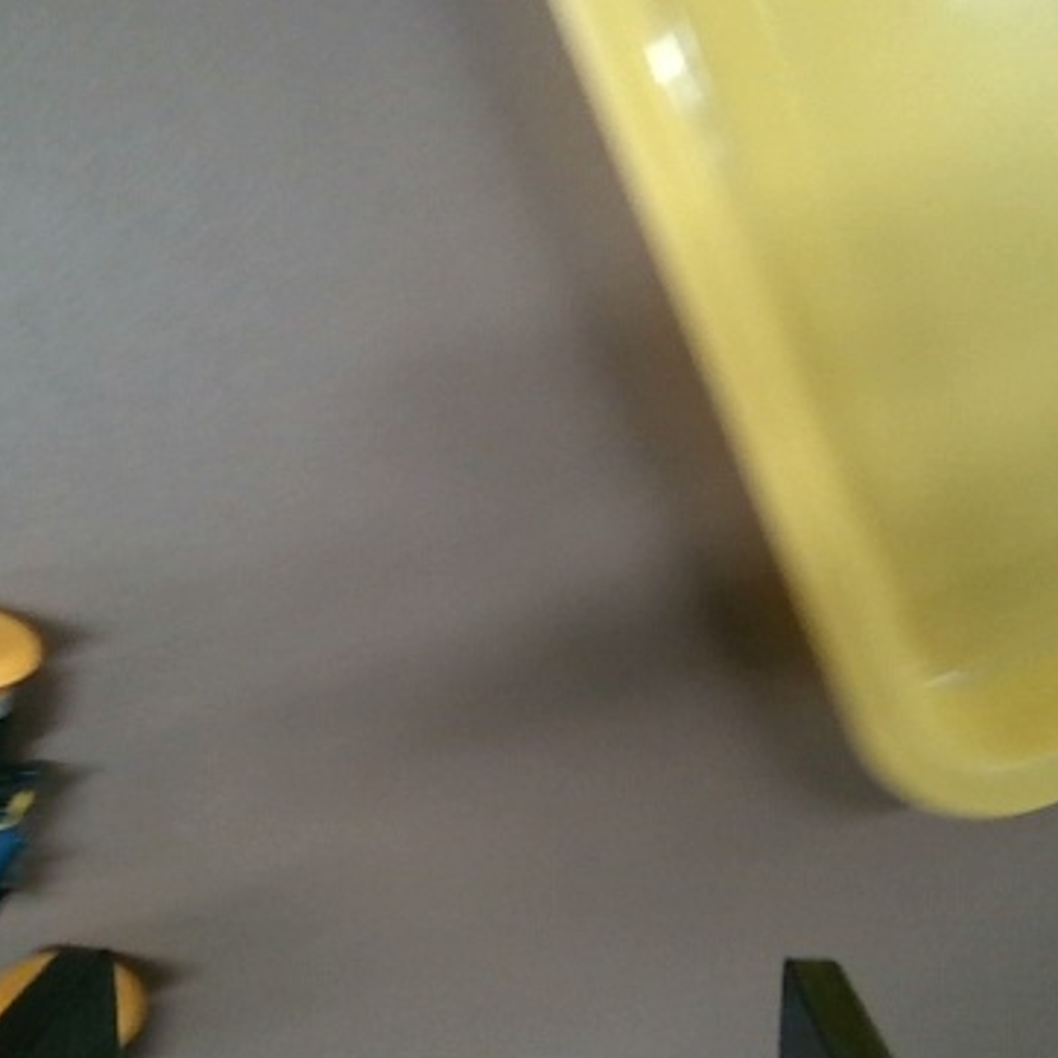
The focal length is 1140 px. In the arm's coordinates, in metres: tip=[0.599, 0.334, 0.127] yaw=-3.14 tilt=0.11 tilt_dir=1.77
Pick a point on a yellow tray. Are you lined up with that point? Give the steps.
Yellow tray: pixel (1041, 176)
Where the gripper would land: (474, 696)
Error right in the picture ≈ 0.132 m
Error up in the picture ≈ 0.124 m
Picture right, in the arm's axes = (cos(yaw), sin(yaw)) = (cos(-3.14), sin(-3.14)) = (-1.000, -0.002)
Picture up, in the arm's axes = (-sin(yaw), cos(yaw)) = (0.002, -1.000)
Move = error right × picture right + error up × picture up = 0.132 × (-1.000, -0.002) + 0.124 × (0.002, -1.000) = (-0.132, -0.124) m
Target = tip + move = (0.599, 0.334) + (-0.132, -0.124) = (0.467, 0.210) m
Length of the move = √((-0.132)² + (-0.124)²) = 0.181 m
Lined up (within 0.02 m)? 0.181 ≥ 0.02, so no
